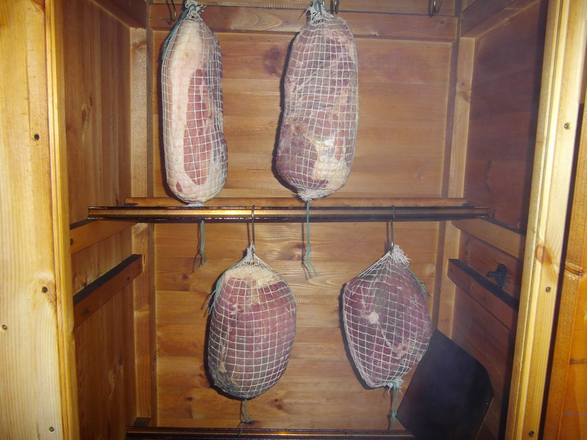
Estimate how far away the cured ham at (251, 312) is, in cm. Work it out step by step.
Opposite edges: (253, 244), (237, 399)
Actual span ~ 29.4 cm
Apparent span = sqrt((253 - 237)**2 + (399 - 244)**2) = 156 px
Focal length ~ 460 px
Depth = focal length * actual span / apparent span = 460 * 29.4 / 156 = 86.7 cm
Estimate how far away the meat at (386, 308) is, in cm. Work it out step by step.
Opposite edges: (375, 262), (398, 386)
Actual span ~ 24.4 cm
Apparent span = sqrt((398 - 375)**2 + (386 - 262)**2) = 126 px
Depth = focal length * actual span / apparent span = 460 * 24.4 / 126 = 89.1 cm
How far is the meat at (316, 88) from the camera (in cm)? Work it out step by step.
Opposite edges: (324, 4), (302, 200)
Actual span ~ 34.3 cm
Apparent span = sqrt((324 - 302)**2 + (200 - 4)**2) = 197 px
Depth = focal length * actual span / apparent span = 460 * 34.3 / 197 = 80.1 cm
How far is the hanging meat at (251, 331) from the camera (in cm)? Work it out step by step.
Opposite edges: (253, 243), (240, 399)
Actual span ~ 29.5 cm
Apparent span = sqrt((253 - 240)**2 + (399 - 243)**2) = 157 px
Depth = focal length * actual span / apparent span = 460 * 29.5 / 157 = 86.4 cm
